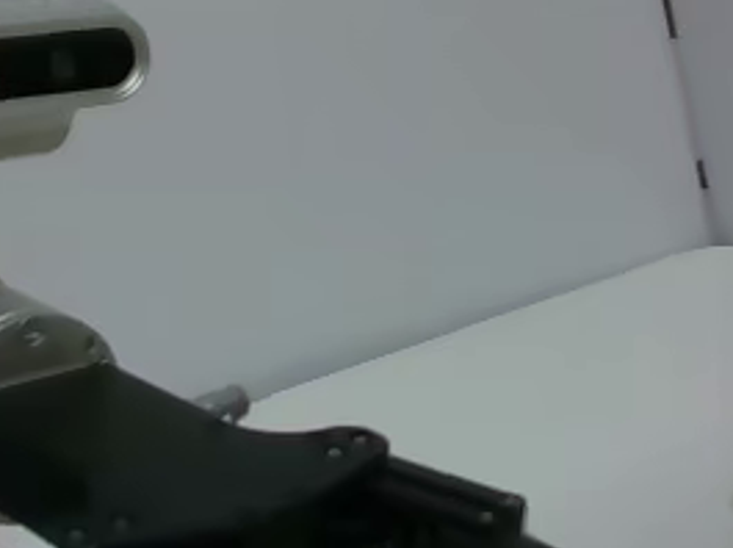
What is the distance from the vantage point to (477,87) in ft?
3.055

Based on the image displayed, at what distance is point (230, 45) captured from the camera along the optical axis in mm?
885

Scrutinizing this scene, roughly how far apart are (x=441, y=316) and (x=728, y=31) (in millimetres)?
218

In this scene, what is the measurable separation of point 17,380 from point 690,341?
1.491 ft

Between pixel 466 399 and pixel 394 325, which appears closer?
pixel 466 399

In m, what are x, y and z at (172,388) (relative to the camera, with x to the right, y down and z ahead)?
(-0.105, 0.063, 0.906)

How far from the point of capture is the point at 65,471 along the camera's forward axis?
1.282 ft

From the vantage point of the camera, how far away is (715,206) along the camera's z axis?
97.9cm

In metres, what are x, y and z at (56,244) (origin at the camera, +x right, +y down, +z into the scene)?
(-0.163, -0.015, 0.875)

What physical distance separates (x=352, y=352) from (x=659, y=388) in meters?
0.221

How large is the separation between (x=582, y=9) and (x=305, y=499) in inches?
24.35

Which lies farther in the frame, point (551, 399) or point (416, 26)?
point (416, 26)

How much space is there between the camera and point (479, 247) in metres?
0.946

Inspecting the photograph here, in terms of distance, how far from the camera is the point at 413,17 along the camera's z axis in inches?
35.96

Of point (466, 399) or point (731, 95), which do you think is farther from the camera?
point (731, 95)

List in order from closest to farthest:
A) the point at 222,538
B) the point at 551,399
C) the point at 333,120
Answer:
1. the point at 222,538
2. the point at 551,399
3. the point at 333,120

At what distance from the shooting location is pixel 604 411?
751 mm

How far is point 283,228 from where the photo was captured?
0.910 m

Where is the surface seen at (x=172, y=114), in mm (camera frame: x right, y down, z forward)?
(-102, -84, 882)

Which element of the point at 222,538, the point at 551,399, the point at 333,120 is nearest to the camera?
the point at 222,538

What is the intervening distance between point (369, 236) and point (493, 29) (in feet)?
0.438

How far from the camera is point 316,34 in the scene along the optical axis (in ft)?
2.947

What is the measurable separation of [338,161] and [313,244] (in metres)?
0.047
